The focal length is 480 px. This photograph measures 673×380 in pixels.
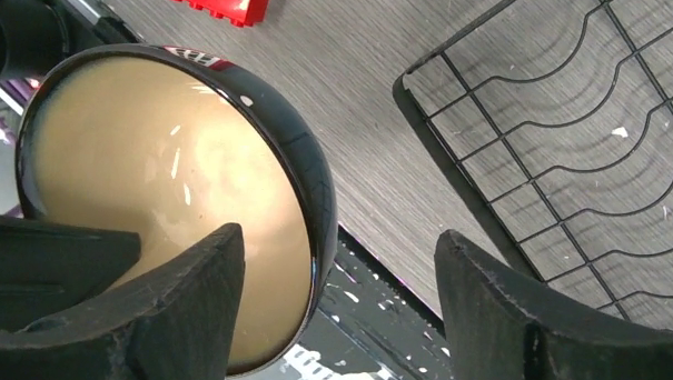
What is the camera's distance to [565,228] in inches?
12.55

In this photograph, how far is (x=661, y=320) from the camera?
0.327 m

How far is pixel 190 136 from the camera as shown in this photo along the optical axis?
18.8 centimetres

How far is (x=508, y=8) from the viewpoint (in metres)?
0.301

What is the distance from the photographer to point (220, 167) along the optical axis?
19.9cm

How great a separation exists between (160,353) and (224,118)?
0.380 feet

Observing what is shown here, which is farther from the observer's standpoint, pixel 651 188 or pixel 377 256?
pixel 377 256

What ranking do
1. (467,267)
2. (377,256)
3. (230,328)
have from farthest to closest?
(377,256), (230,328), (467,267)

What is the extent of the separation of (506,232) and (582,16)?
0.150 metres

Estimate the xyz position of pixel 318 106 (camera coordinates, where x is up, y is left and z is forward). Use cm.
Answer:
(6.2, 1.3, 35.6)

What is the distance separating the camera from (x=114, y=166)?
0.190m

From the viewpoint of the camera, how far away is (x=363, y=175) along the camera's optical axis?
0.366m

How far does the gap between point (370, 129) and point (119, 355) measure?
29.7 centimetres

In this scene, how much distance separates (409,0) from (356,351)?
0.287 m

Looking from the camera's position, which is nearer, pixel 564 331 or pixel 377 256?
pixel 564 331

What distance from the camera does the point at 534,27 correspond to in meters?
0.301

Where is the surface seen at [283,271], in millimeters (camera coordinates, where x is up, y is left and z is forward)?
(-31, 20, 184)

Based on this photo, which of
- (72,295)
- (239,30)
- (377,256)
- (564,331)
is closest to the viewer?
(564,331)

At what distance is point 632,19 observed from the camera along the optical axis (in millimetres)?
285

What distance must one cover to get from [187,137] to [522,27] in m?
0.227

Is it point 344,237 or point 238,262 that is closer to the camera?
point 238,262

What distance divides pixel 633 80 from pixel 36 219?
0.320 m

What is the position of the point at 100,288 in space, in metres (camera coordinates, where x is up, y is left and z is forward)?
(-0.040, 0.095, 0.197)
